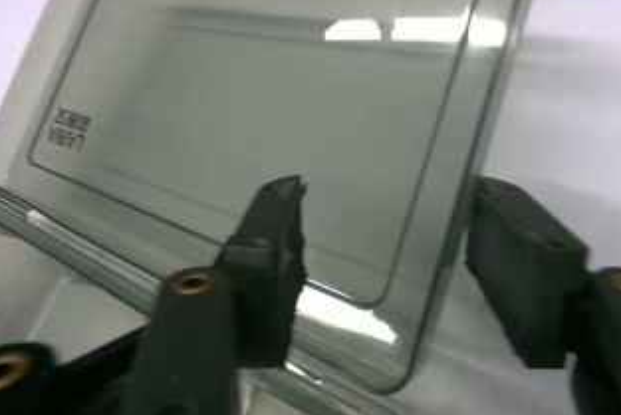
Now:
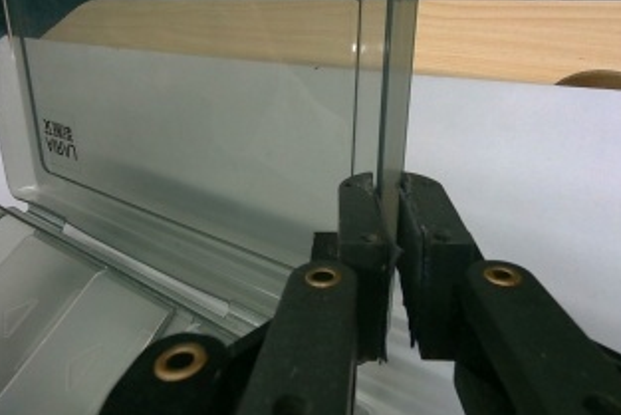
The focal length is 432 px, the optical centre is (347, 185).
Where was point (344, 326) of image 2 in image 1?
on the gripper
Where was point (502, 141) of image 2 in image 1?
[553, 59]
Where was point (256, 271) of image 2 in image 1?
hidden
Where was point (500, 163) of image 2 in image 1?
[551, 90]
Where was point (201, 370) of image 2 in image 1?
on the gripper
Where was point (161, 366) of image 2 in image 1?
on the gripper
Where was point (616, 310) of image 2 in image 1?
out of view
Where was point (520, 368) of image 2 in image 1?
on the gripper
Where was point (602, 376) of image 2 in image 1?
on the gripper
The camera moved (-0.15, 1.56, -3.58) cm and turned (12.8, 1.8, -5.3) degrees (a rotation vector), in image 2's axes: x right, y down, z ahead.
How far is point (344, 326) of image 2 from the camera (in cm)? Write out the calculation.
Same point in image 1: it moves with the camera, so can't triangulate
Depth by eye ~ 6.1 cm
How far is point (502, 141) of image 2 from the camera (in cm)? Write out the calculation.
Same point in image 1: (553, 59)
Lens distortion: small
Corrected for the turn = (553, 59) rotated by (-12.8, -1.8, 5.3) degrees = (536, 178)
Shift in y = 178 - 141 = 37 px
Pixels from centre = 178 - 185 = -7 px
Depth = (focal length * move down - pixels from centre * move ahead) / shift = (432 * 1.56 - (-7) * (-3.58)) / 37 = (673.92 - 25.06) / 37 = 648.86 / 37 = 17.5 cm
